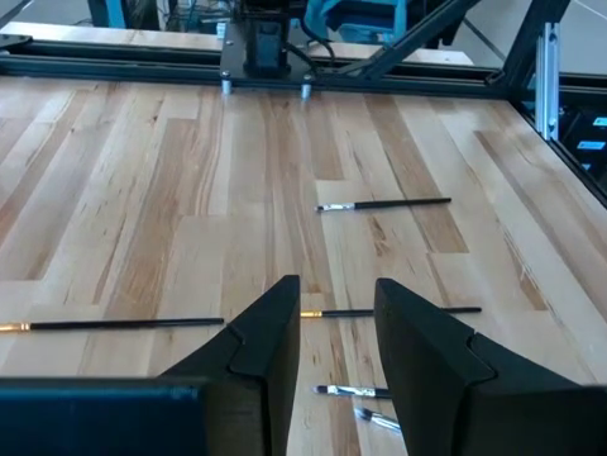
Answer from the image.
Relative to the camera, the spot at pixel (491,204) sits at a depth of 43.1 centimetres.
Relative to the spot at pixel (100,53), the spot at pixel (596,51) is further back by 230.3 centimetres.
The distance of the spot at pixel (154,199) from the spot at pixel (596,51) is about 353.5 centimetres.
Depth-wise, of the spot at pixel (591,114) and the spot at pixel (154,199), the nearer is the spot at pixel (154,199).
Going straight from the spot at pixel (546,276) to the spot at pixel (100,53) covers 60.6 centimetres.
